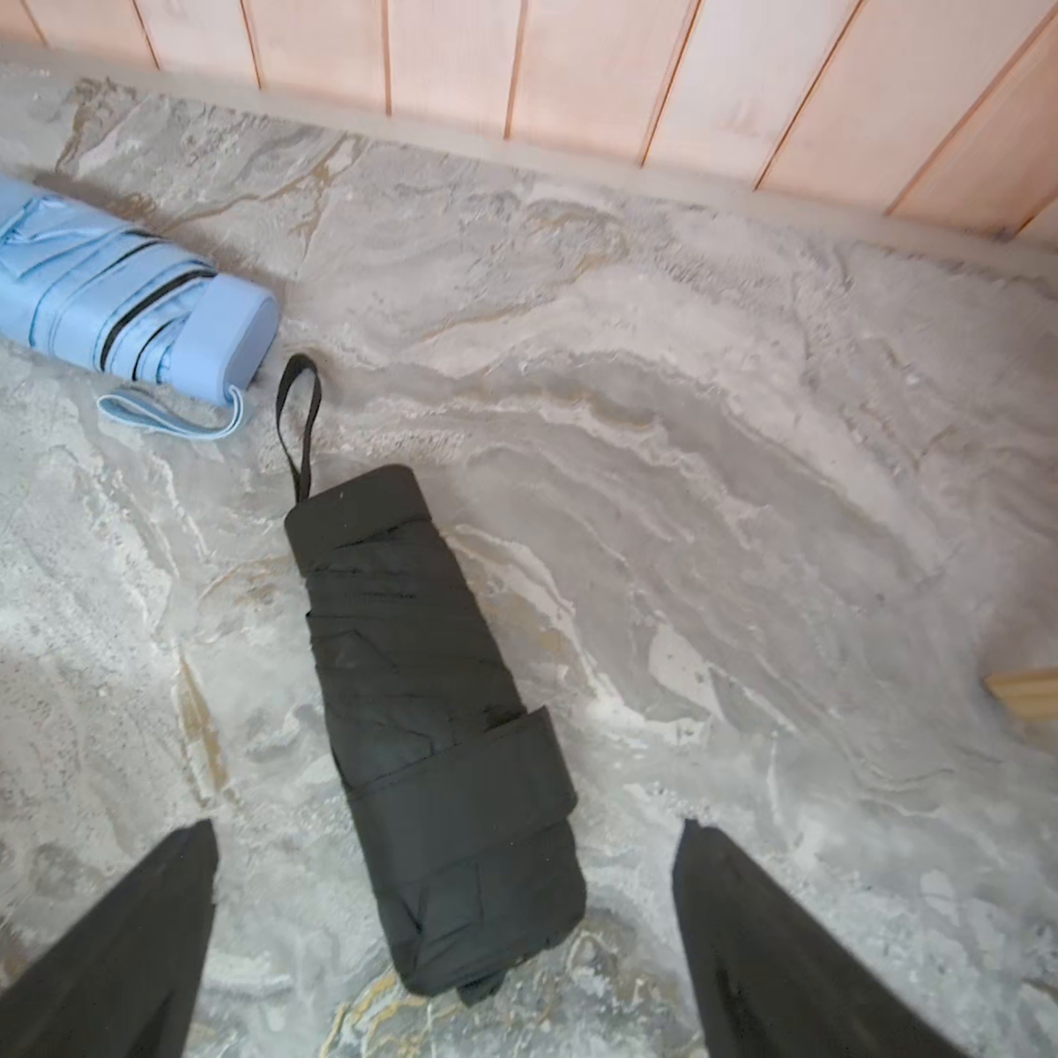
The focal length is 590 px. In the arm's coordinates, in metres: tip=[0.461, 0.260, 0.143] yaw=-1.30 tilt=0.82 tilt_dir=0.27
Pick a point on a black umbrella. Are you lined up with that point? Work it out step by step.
Black umbrella: pixel (458, 784)
Where the gripper would land if it went straight down: (455, 811)
Offset right in the picture ~ 0.001 m
Offset up in the picture ~ 0.007 m
Picture right, in the arm's axes = (cos(yaw), sin(yaw)) = (cos(-1.30), sin(-1.30)) = (0.267, -0.964)
Picture up, in the arm's axes = (-sin(yaw), cos(yaw)) = (0.964, 0.267)
Move = offset right * picture right + offset up * picture up = 0.001 * (0.267, -0.964) + 0.007 * (0.964, 0.267) = (0.007, 0.001) m
Target = tip + move = (0.461, 0.260) + (0.007, 0.001) = (0.468, 0.261) m
Distance to move = sqrt(0.007**2 + 0.001**2) = 0.007 m
Lined up (within 0.02 m)? 0.007 < 0.02, so yes
